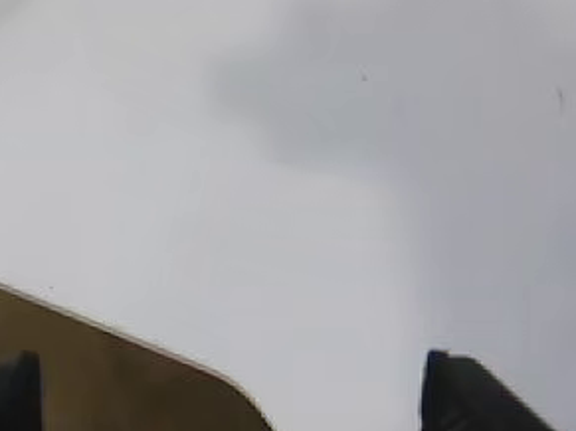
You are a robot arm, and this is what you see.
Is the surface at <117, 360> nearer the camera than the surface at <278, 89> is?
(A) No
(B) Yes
A
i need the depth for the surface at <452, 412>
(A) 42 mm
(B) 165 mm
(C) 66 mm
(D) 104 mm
D
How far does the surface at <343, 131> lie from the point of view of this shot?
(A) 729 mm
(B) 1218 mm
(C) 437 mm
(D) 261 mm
C
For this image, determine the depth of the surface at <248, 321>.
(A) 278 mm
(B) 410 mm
B
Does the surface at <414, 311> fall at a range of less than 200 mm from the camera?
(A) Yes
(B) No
B
